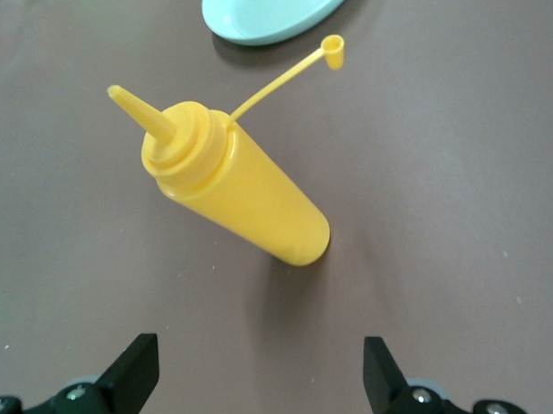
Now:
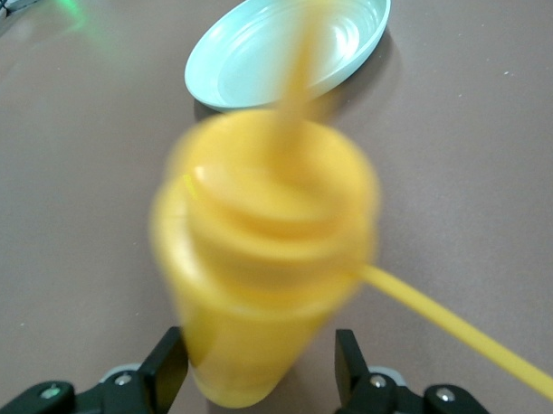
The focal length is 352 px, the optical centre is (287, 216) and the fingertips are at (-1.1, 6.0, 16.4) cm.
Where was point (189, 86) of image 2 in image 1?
[207, 21]
